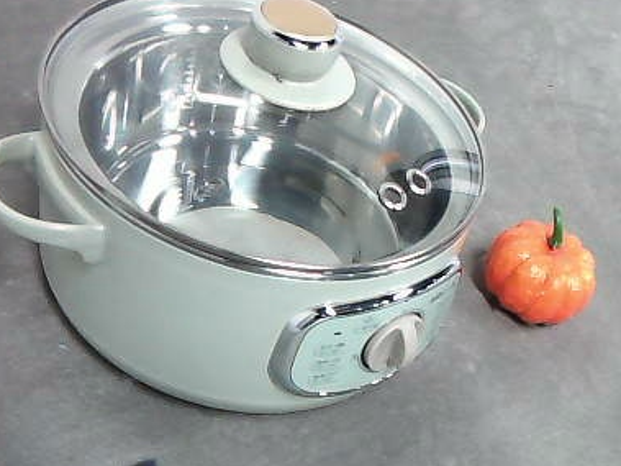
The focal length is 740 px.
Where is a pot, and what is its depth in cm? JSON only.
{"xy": [189, 306], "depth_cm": 35.8}
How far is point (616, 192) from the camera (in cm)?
72.6
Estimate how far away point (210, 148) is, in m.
0.492
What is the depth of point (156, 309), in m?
0.366
